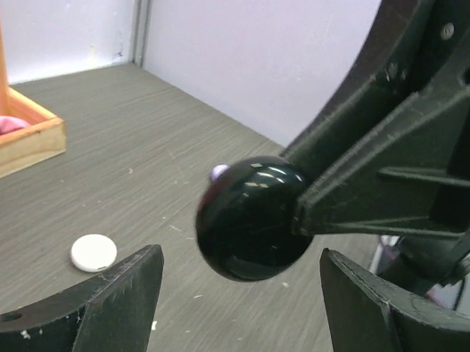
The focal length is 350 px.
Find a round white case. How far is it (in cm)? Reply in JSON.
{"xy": [94, 253], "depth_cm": 39.7}
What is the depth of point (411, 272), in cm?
46.4
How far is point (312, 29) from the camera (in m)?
0.681
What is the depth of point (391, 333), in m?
0.079
